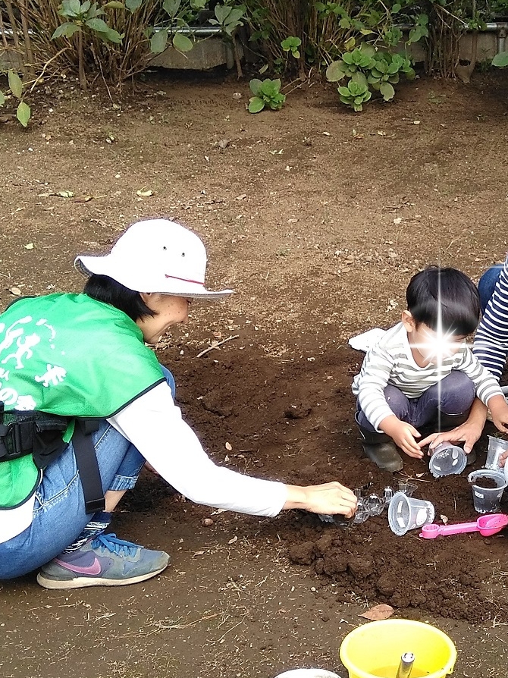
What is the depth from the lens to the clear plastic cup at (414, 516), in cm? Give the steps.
Opposite edges: (387, 513), (435, 513)
Actual size across the view ≈ 13.2 cm
Size in pixels = 435 - 387 = 48 px
Focal length ≈ 1060 px
Distance = focal length * actual size / size in pixels = 1060 * 13.2 / 48 = 291.5 cm
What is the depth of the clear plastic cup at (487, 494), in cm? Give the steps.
Opposite edges: (485, 468), (485, 513)
Actual size across the view ≈ 13.0 cm
Size in pixels = 513 - 468 = 45 px
Distance = focal length * actual size / size in pixels = 1060 * 13.0 / 45 = 306.2 cm
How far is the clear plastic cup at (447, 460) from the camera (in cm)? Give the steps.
Opposite edges: (429, 460), (467, 460)
Actual size across the view ≈ 11.5 cm
Size in pixels = 467 - 429 = 38 px
Distance = focal length * actual size / size in pixels = 1060 * 11.5 / 38 = 320.8 cm
